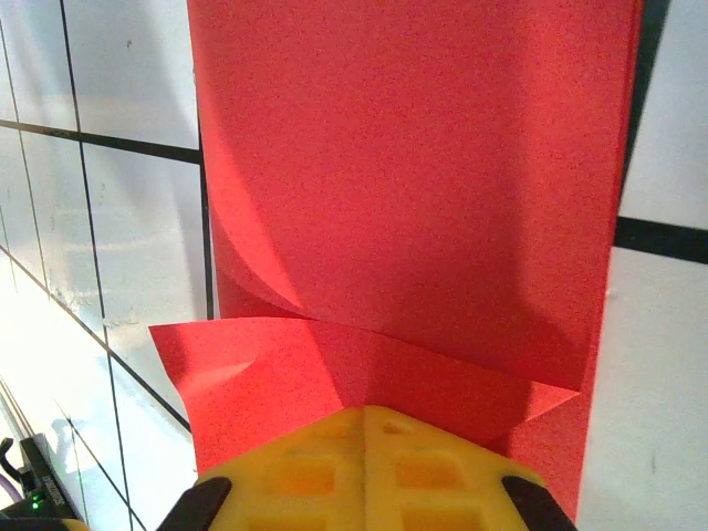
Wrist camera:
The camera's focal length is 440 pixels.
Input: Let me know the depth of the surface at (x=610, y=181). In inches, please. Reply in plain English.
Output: Depth: 2.2 inches.
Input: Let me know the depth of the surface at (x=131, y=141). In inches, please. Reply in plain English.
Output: Depth: 5.9 inches.
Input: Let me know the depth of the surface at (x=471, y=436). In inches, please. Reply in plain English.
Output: Depth: 2.9 inches.
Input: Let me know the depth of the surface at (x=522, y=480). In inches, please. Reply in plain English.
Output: Depth: 2.4 inches.
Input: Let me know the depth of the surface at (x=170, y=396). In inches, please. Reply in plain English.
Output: Depth: 6.7 inches.
